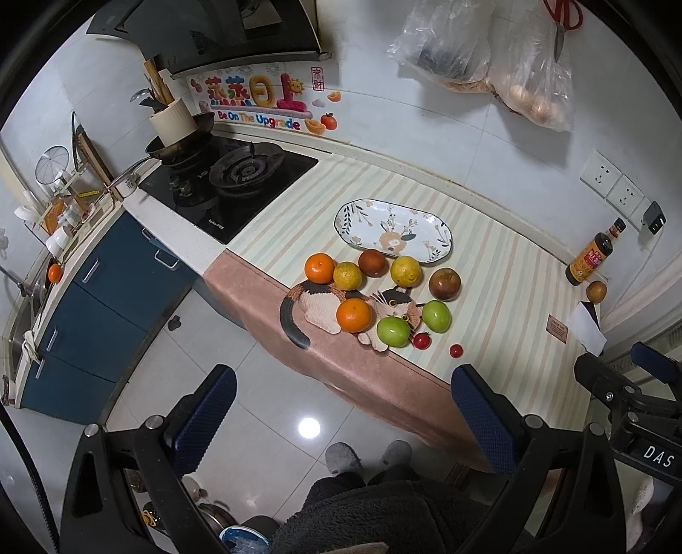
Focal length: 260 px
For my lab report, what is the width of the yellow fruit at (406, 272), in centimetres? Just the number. 6.0
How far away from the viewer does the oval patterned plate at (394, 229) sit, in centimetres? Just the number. 60.3
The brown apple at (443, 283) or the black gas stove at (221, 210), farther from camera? black gas stove
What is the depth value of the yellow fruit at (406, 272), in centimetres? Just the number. 49.3
